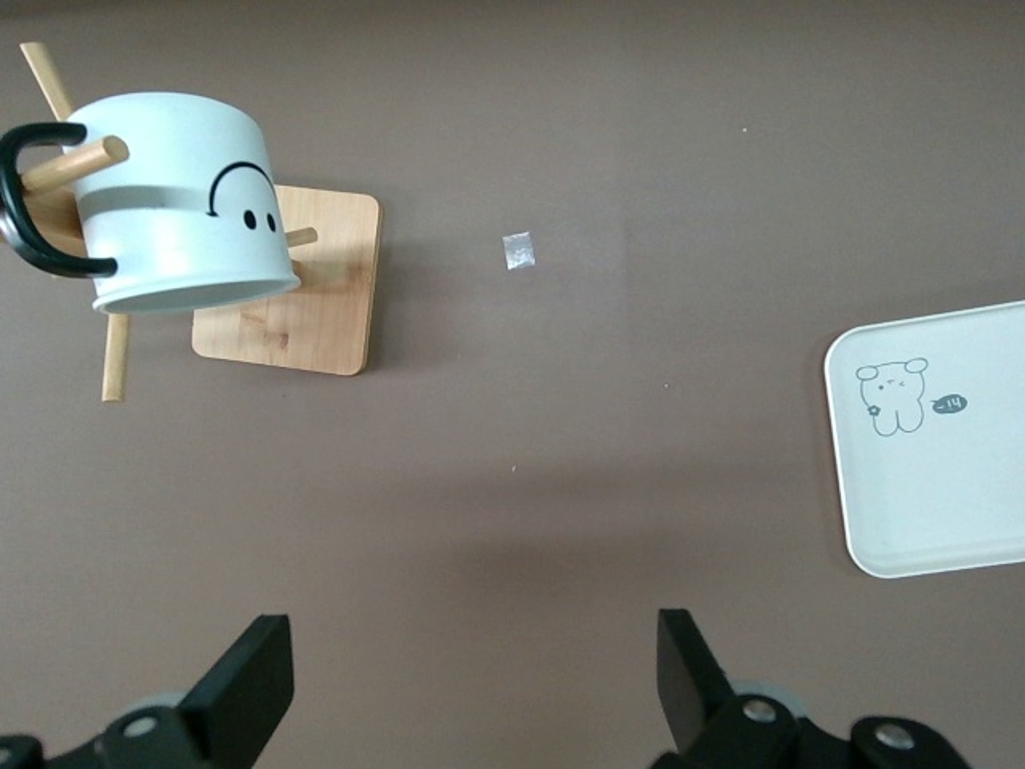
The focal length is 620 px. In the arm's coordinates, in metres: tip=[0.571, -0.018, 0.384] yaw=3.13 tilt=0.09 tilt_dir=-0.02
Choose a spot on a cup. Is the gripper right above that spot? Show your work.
Cup: at (183, 233)
Going straight down, the gripper lands at: (544, 422)
Offset right in the image ≈ -0.146 m
Offset up in the image ≈ 0.125 m
Image right, in the arm's axes = (cos(yaw), sin(yaw)) = (cos(3.13), sin(3.13)) = (-1.000, 0.012)
Image up, in the arm's axes = (-sin(yaw), cos(yaw)) = (-0.012, -1.000)
Move = offset right · image right + offset up · image up = -0.146 · (-1.000, 0.012) + 0.125 · (-0.012, -1.000) = (0.144, -0.127) m
New position = tip + move = (0.571, -0.018) + (0.144, -0.127) = (0.715, -0.145) m
Distance to move = √(0.144² + (-0.127)²) = 0.192 m
Lined up (within 0.02 m)? 0.192 ≥ 0.02, so no
